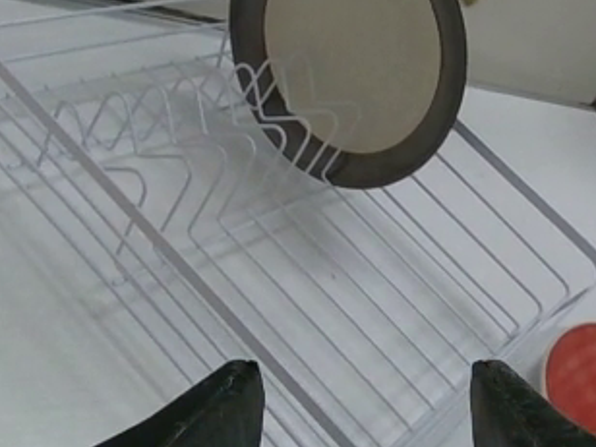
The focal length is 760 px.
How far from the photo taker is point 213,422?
0.367 feet

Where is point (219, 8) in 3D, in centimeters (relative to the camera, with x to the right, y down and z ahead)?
(-7.4, -20.9, 77.6)

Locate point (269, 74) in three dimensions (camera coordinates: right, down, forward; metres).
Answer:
(-0.020, -0.116, 0.616)

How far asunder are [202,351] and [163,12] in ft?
1.241

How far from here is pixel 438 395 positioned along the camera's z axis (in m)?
0.549

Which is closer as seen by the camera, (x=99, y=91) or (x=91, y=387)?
(x=91, y=387)

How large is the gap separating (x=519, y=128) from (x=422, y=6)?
15.59 inches

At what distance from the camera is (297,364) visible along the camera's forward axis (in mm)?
520

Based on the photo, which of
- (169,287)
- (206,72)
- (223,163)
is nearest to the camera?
(169,287)

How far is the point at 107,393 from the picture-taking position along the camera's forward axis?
1.483ft

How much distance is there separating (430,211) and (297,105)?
0.172 metres

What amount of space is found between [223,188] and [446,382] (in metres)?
0.230

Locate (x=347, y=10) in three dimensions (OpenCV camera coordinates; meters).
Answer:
(0.038, -0.157, 0.577)

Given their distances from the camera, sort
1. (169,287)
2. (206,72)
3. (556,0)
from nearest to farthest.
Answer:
(169,287)
(206,72)
(556,0)

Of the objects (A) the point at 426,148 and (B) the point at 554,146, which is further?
(B) the point at 554,146

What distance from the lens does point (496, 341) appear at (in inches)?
24.21

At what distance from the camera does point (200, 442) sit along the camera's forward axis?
104 millimetres

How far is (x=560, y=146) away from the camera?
907 millimetres

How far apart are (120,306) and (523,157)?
52.3cm

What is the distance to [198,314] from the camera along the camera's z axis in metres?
0.517

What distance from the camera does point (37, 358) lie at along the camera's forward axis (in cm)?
45.1

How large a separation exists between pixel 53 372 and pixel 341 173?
26.7 cm

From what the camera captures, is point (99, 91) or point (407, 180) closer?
point (99, 91)
